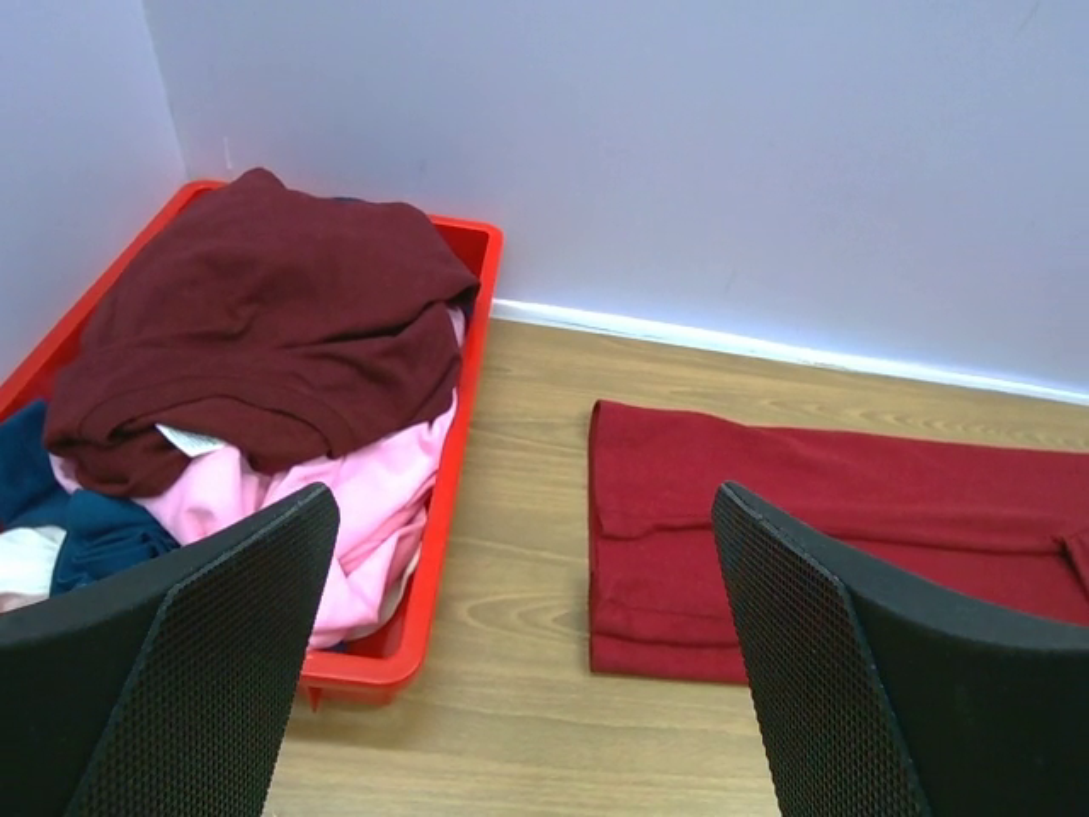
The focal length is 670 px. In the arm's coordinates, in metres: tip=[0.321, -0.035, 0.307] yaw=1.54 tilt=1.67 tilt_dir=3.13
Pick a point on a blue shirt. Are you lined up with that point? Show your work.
Blue shirt: at (31, 477)
Spot straight below the gripper: below the picture
Gap right in the picture ≈ -0.270 m
Gap up in the picture ≈ 0.160 m
Picture right, in the arm's axes = (cos(yaw), sin(yaw)) = (cos(1.54), sin(1.54)) = (0.031, 1.000)
Picture up, in the arm's axes = (-sin(yaw), cos(yaw)) = (-1.000, 0.031)
Move = gap right × picture right + gap up × picture up = -0.270 × (0.031, 1.000) + 0.160 × (-1.000, 0.031) = (-0.168, -0.265) m
New position = tip + move = (0.321, -0.035) + (-0.168, -0.265) = (0.153, -0.300) m
Distance to move = √((-0.168)² + (-0.265)²) = 0.314 m
Lined up (within 0.02 m)? 0.314 ≥ 0.02, so no
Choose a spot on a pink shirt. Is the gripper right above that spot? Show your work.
Pink shirt: at (366, 511)
Spot straight below the gripper: below the picture
Gap right in the picture ≈ -0.073 m
Gap up in the picture ≈ 0.158 m
Picture right, in the arm's axes = (cos(yaw), sin(yaw)) = (cos(1.54), sin(1.54)) = (0.031, 1.000)
Picture up, in the arm's axes = (-sin(yaw), cos(yaw)) = (-1.000, 0.031)
Move = gap right × picture right + gap up × picture up = -0.073 × (0.031, 1.000) + 0.158 × (-1.000, 0.031) = (-0.160, -0.068) m
New position = tip + move = (0.321, -0.035) + (-0.160, -0.068) = (0.161, -0.103) m
Distance to move = √((-0.160)² + (-0.068)²) = 0.174 m
Lined up (within 0.02 m)? 0.174 ≥ 0.02, so no
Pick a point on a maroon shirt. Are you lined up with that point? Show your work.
Maroon shirt: at (256, 315)
Spot straight below the gripper: below the picture
Gap right in the picture ≈ -0.162 m
Gap up in the picture ≈ 0.259 m
Picture right, in the arm's axes = (cos(yaw), sin(yaw)) = (cos(1.54), sin(1.54)) = (0.031, 1.000)
Picture up, in the arm's axes = (-sin(yaw), cos(yaw)) = (-1.000, 0.031)
Move = gap right × picture right + gap up × picture up = -0.162 × (0.031, 1.000) + 0.259 × (-1.000, 0.031) = (-0.264, -0.154) m
New position = tip + move = (0.321, -0.035) + (-0.264, -0.154) = (0.057, -0.189) m
Distance to move = √((-0.264)² + (-0.154)²) = 0.306 m
Lined up (within 0.02 m)? 0.306 ≥ 0.02, so no
